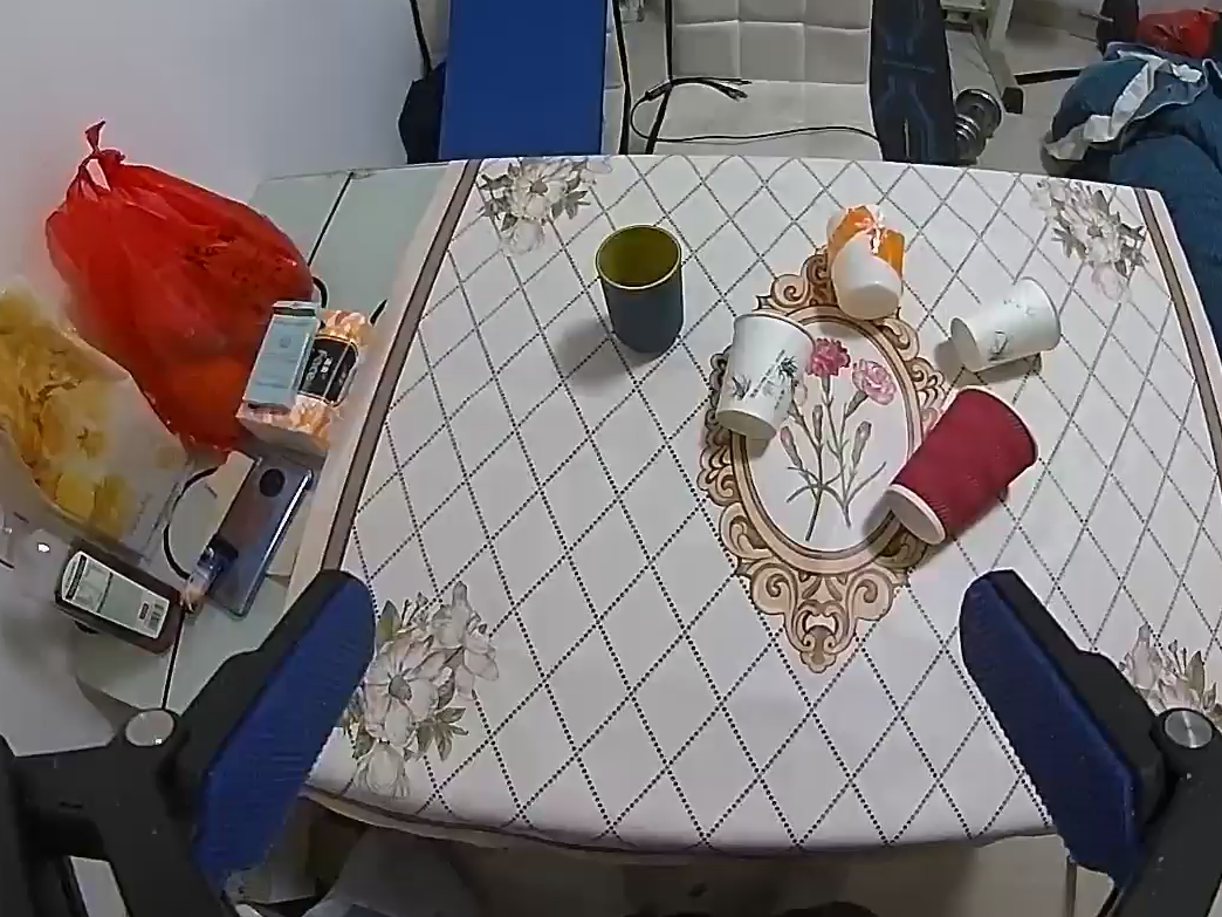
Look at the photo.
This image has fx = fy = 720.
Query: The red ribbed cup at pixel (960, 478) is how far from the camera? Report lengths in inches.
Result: 20.0
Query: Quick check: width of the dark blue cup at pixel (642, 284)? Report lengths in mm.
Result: 67
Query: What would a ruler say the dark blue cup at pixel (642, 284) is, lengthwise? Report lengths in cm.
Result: 11.6
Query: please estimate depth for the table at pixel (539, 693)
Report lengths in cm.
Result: 50.4
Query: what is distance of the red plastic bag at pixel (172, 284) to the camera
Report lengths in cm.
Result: 56.3
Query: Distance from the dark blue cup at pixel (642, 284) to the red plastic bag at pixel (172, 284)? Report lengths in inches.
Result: 17.8
